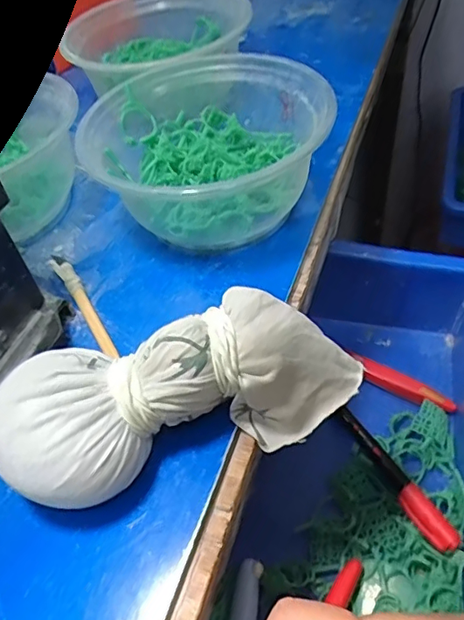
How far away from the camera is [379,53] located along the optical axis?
0.423 m

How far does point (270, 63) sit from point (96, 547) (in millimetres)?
270

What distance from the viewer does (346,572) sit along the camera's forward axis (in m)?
0.302

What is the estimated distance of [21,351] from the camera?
0.243 metres

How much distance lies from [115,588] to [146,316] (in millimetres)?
125

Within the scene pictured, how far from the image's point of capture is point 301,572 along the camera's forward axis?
307 mm

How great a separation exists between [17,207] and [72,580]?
0.212 m

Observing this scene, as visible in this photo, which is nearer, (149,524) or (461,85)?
(149,524)

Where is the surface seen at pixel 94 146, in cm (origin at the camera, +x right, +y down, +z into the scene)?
(-7.5, -8.9, 28.5)

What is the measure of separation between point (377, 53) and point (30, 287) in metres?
0.338

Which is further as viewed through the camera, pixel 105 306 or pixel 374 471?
pixel 374 471

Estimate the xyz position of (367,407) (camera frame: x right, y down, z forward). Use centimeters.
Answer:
(9.8, 7.1, 38.1)

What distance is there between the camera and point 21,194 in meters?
0.314

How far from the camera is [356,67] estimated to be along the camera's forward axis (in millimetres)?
410

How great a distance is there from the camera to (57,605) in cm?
18.4

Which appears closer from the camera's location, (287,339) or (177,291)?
(287,339)

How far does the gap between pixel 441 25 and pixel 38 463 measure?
0.810 m

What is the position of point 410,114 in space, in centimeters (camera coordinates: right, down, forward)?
(28.5, -31.1, 83.6)

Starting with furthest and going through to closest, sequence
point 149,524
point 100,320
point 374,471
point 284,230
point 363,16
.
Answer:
1. point 363,16
2. point 374,471
3. point 284,230
4. point 100,320
5. point 149,524

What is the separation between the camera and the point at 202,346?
0.644 ft

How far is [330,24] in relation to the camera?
477 millimetres

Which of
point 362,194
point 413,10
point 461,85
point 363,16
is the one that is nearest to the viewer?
point 363,16

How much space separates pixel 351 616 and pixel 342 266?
256 millimetres
